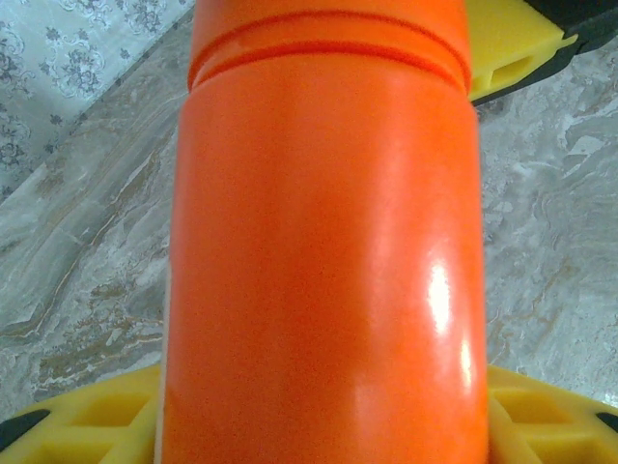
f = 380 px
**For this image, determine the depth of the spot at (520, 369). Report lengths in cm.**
27.5 centimetres

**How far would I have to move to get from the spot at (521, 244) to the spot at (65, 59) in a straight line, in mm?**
491 millimetres

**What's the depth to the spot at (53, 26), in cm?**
38.0 centimetres

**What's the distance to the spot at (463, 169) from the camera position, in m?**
0.061 metres

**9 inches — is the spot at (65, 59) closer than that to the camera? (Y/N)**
N

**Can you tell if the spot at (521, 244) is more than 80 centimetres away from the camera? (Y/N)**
N

